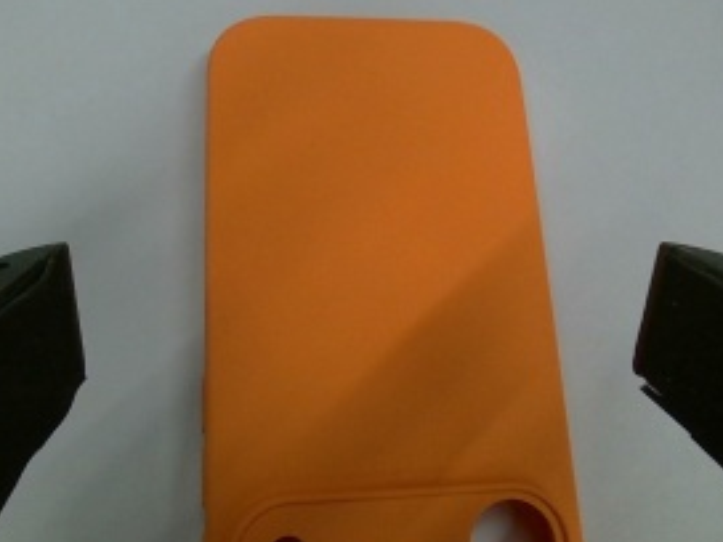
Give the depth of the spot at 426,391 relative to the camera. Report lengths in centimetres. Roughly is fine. I'd say 12cm.
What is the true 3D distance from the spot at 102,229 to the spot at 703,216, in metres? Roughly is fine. Roughly 0.15m in a straight line.
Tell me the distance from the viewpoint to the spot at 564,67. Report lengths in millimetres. Close to 159mm.
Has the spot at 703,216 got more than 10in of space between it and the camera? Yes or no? no
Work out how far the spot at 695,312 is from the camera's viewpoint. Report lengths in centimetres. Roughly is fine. The camera is 7cm from the spot at 695,312.
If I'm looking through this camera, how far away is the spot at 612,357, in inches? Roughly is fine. Around 6in.
